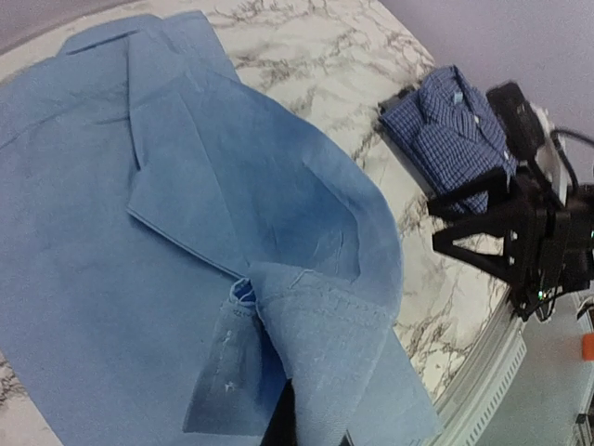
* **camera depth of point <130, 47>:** 0.306 m
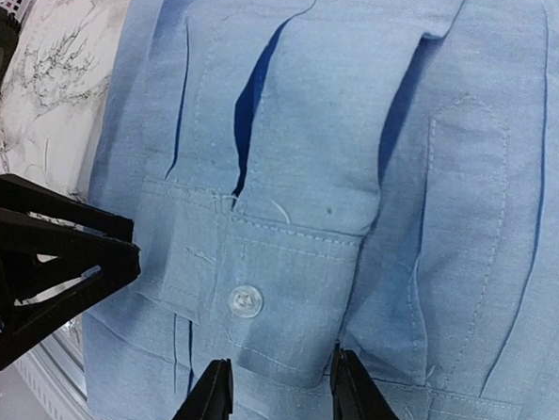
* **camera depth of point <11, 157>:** 0.255 m
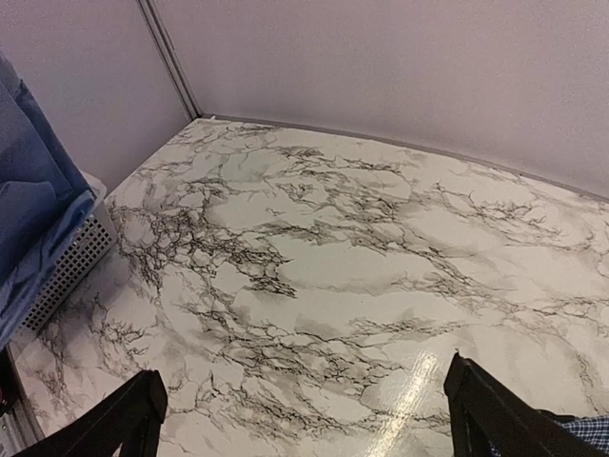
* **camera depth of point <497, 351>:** 0.274 m
